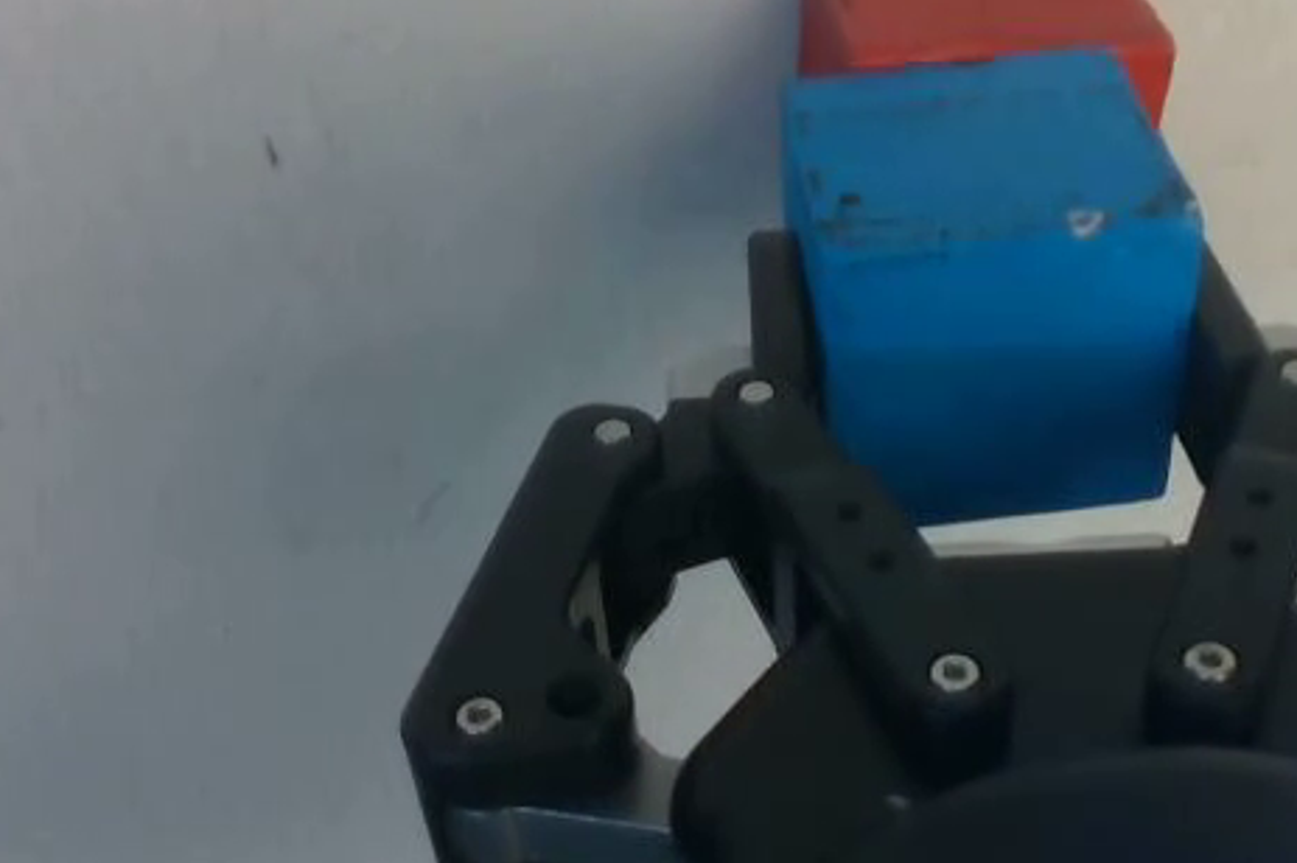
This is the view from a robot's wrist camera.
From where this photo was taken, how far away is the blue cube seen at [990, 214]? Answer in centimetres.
20.2 centimetres

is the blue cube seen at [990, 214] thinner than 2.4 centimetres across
No

